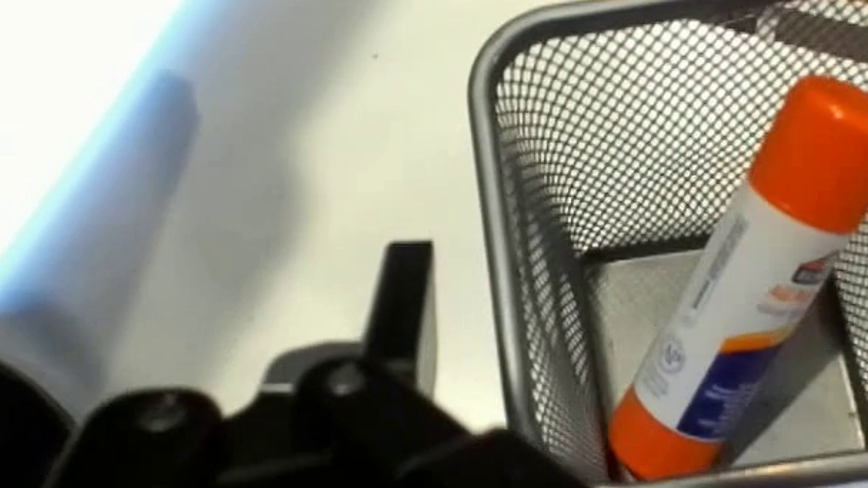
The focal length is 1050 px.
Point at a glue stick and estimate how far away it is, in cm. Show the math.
Pixel: (833, 143)
Edges: (701, 255), (802, 315)
Size in the image = √((802 − 701)² + (315 − 255)²) = 117 px
True size ≈ 2.5 cm
Distance from the camera = focal length × true size / size in the image = 1050 × 2.5 / 117 = 22.4 cm
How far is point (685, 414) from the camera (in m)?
0.244
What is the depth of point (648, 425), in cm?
25.0
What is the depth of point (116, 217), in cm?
32.8
